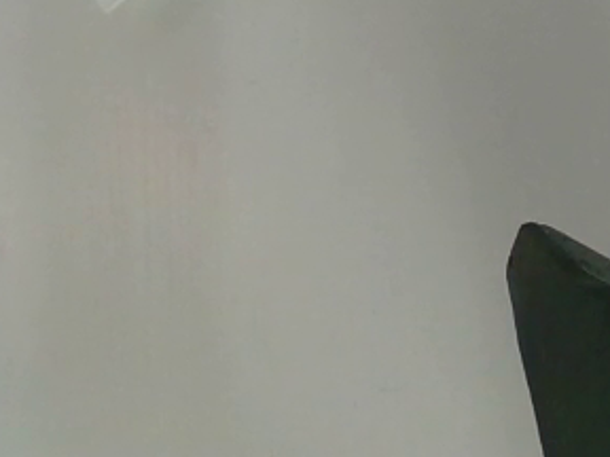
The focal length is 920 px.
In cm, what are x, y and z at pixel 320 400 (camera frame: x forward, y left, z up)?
(33.6, -0.5, -6.1)

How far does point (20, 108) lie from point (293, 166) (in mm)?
150

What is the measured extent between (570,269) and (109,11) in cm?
30.1

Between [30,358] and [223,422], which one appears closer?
[223,422]

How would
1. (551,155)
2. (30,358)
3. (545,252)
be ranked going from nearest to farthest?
(545,252), (551,155), (30,358)

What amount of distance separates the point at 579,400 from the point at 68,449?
0.993ft

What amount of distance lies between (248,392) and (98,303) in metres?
0.08

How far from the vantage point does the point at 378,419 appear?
32.5cm

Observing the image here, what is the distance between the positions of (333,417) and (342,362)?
0.02 meters

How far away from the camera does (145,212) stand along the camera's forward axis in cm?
38.1

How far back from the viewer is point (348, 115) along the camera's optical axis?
343 mm

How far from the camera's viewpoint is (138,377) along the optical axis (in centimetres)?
37.3

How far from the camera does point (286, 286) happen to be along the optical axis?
0.35m

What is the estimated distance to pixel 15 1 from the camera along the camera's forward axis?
430 mm

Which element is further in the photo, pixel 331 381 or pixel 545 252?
pixel 331 381

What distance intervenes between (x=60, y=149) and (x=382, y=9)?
161mm

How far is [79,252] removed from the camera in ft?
1.29

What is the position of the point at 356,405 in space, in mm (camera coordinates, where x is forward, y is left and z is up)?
(330, -18, -61)

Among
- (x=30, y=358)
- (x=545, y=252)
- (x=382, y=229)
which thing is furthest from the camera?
(x=30, y=358)

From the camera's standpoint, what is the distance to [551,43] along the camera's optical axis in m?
0.31

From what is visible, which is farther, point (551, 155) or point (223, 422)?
point (223, 422)

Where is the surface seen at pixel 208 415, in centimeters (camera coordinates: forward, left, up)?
(35.6, 3.7, -7.1)

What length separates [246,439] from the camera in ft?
1.14
